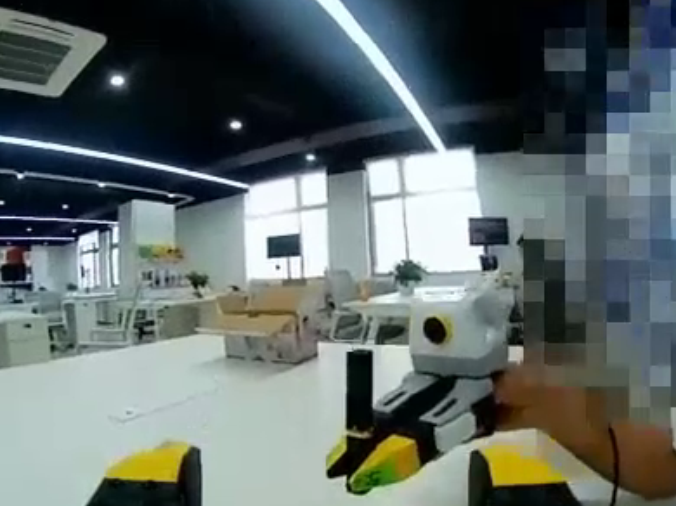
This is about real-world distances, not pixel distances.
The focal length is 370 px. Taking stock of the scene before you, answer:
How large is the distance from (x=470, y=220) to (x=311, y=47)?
2.796m

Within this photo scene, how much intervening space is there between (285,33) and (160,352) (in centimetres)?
269.0

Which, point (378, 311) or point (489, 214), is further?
point (489, 214)

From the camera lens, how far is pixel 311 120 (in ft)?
14.286

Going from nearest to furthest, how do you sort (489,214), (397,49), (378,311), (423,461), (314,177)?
(423,461) < (378,311) < (397,49) < (489,214) < (314,177)

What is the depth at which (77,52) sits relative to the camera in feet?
5.553

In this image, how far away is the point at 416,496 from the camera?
29.8 cm

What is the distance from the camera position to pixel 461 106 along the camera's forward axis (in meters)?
3.925

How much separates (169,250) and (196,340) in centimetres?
382.7

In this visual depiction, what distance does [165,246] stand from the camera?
15.118ft

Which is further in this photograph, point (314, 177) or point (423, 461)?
point (314, 177)

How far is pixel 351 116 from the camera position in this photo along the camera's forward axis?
4316 mm

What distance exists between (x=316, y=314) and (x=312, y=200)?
15.860 feet

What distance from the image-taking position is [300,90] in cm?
362.0

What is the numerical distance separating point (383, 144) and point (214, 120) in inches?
91.61

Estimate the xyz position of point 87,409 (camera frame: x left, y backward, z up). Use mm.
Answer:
(452, -500, -274)

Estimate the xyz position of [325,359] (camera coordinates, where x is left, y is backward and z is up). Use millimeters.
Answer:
(33, -911, -273)

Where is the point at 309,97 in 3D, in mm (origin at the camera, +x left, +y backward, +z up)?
(310, -3783, 1715)

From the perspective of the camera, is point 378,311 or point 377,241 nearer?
point 378,311

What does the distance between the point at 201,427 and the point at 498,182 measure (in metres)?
4.815

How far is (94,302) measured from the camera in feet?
15.021

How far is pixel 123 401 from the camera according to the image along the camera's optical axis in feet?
1.849

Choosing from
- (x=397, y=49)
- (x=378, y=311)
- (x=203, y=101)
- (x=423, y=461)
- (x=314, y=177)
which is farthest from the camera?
(x=314, y=177)
